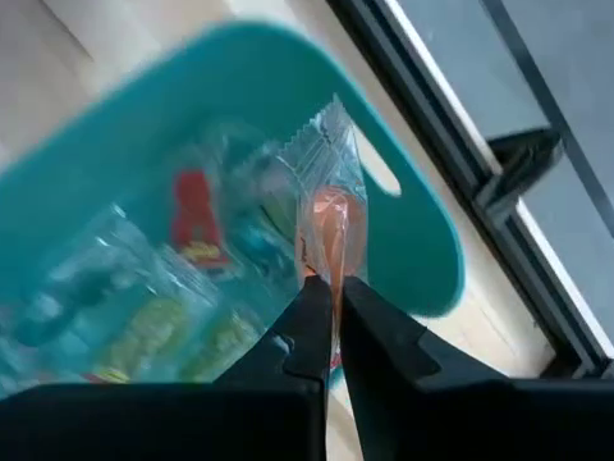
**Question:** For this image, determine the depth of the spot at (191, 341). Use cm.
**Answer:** 21

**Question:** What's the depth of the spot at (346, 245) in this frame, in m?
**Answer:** 0.11

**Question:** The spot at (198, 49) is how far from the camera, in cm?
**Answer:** 14

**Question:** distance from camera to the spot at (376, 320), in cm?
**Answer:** 8

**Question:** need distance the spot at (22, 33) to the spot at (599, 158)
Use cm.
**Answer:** 180

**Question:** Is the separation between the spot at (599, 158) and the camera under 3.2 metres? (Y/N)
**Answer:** Y

